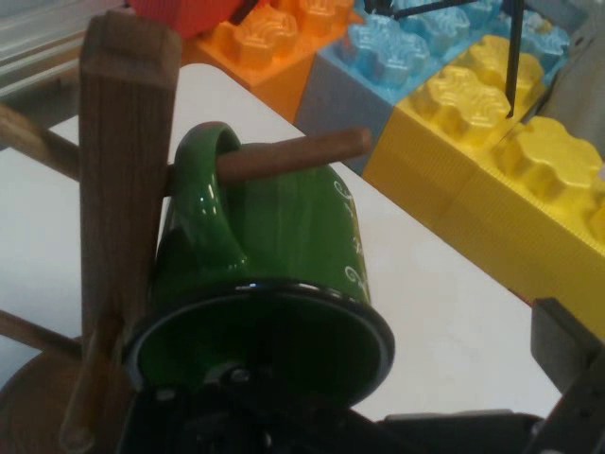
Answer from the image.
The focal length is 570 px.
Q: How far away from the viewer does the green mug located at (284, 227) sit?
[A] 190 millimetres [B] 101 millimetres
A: A
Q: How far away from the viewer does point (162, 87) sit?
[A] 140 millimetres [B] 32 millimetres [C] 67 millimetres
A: A
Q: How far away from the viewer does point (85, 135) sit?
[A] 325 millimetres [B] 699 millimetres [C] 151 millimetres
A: C
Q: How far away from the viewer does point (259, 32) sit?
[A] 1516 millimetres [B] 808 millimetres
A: B
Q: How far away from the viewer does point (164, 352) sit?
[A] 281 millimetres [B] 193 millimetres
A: B
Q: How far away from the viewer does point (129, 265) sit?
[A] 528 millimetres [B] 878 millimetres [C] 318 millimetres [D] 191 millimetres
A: D
